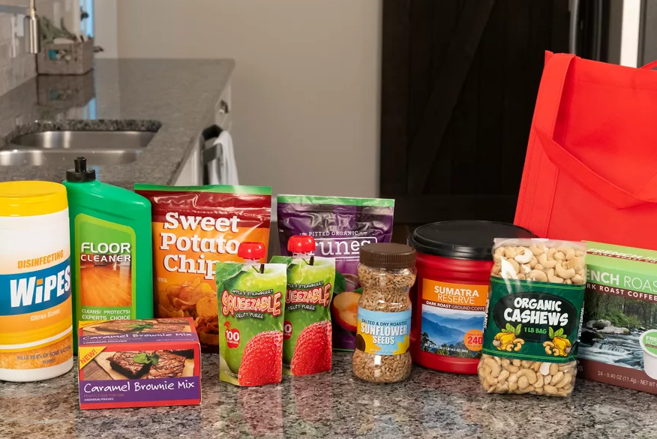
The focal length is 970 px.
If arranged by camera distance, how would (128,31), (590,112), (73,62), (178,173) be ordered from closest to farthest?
(590,112) → (178,173) → (73,62) → (128,31)

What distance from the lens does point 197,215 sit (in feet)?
3.68

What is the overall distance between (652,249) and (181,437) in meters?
0.63

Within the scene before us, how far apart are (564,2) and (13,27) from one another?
261 cm

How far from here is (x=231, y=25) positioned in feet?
15.4

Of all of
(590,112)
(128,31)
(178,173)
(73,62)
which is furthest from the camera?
(128,31)

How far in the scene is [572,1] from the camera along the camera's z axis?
318 centimetres

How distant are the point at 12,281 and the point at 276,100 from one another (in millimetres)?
3780

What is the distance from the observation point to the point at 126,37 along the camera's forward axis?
4721mm

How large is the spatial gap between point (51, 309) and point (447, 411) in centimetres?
44

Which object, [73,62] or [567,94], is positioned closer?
[567,94]

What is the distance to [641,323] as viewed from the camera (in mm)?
1047

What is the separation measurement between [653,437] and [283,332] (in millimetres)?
399

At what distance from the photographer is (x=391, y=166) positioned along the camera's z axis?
15.7ft

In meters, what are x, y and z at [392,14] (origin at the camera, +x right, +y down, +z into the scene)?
(0.30, -0.97, 4.61)

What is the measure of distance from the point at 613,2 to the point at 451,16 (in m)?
2.05

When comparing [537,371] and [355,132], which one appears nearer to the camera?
[537,371]

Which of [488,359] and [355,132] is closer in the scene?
[488,359]

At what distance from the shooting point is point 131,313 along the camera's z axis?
1.11 meters

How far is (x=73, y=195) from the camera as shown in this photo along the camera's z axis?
108 centimetres

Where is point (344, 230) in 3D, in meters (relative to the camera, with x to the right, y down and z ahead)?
(0.02, 0.01, 1.15)

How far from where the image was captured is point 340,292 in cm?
114

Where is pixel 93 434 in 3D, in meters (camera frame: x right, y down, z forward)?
(-0.23, 0.21, 0.95)
